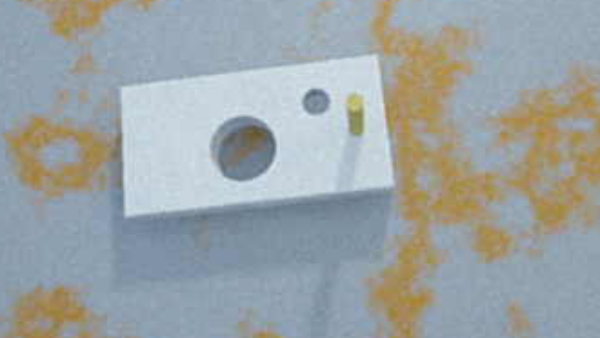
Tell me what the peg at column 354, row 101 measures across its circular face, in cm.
roughly 0.5 cm
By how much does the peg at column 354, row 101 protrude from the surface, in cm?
roughly 2.5 cm
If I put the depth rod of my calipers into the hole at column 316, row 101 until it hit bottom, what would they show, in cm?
roughly 0.7 cm
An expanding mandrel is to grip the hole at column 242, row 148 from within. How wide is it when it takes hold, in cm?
roughly 2.1 cm
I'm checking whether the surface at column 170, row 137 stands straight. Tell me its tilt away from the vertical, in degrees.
roughly 90°
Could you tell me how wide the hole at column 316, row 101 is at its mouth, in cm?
roughly 0.9 cm
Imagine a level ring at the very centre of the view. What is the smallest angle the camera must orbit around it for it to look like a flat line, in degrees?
roughly 76°
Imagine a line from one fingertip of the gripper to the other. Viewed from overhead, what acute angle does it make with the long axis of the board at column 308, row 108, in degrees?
roughly 6°
